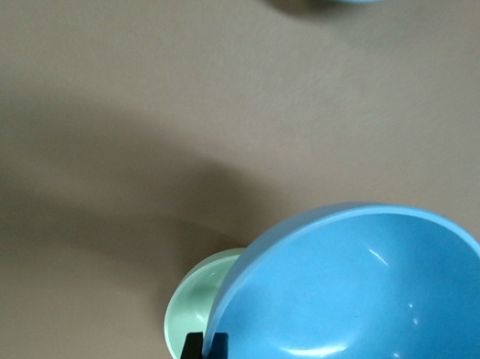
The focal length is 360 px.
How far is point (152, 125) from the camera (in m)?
0.287
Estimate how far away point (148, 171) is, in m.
0.299
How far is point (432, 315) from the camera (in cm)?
17.8
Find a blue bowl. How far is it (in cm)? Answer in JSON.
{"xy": [368, 302], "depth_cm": 19.7}
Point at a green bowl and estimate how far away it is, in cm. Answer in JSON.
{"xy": [191, 302], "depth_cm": 30.7}
